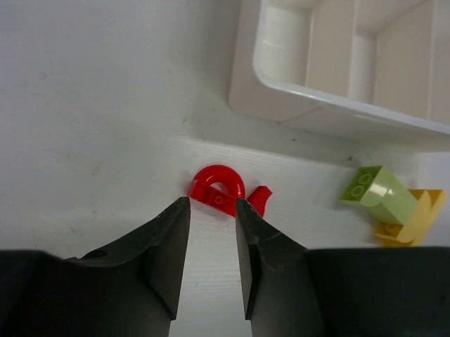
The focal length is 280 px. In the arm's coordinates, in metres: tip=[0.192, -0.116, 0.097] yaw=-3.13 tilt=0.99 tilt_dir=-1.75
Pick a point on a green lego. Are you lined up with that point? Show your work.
Green lego: at (374, 189)
Going straight down, the gripper lands at: (192, 199)
Error right in the image ≈ 0.172 m
Error up in the image ≈ 0.008 m
Image right, in the arm's axes = (cos(yaw), sin(yaw)) = (cos(-3.13), sin(-3.13)) = (-1.000, -0.012)
Image up, in the arm's axes = (-sin(yaw), cos(yaw)) = (0.012, -1.000)
Move = error right × image right + error up × image up = 0.172 × (-1.000, -0.012) + 0.008 × (0.012, -1.000) = (-0.172, -0.010) m
Target = tip + move = (0.192, -0.116) + (-0.172, -0.010) = (0.020, -0.126) m
Length of the move = √((-0.172)² + (-0.010)²) = 0.172 m
Lined up (within 0.02 m)? 0.172 ≥ 0.02, so no
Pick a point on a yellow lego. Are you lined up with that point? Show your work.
Yellow lego: at (408, 235)
Going straight down, the gripper lands at: (192, 199)
Error right in the image ≈ 0.215 m
Error up in the image ≈ -0.038 m
Image right, in the arm's axes = (cos(yaw), sin(yaw)) = (cos(-3.13), sin(-3.13)) = (-1.000, -0.012)
Image up, in the arm's axes = (-sin(yaw), cos(yaw)) = (0.012, -1.000)
Move = error right × image right + error up × image up = 0.215 × (-1.000, -0.012) + (-0.038) × (0.012, -1.000) = (-0.215, 0.035) m
Target = tip + move = (0.192, -0.116) + (-0.215, 0.035) = (-0.023, -0.081) m
Length of the move = √((-0.215)² + 0.035²) = 0.218 m
Lined up (within 0.02 m)? 0.218 ≥ 0.02, so no
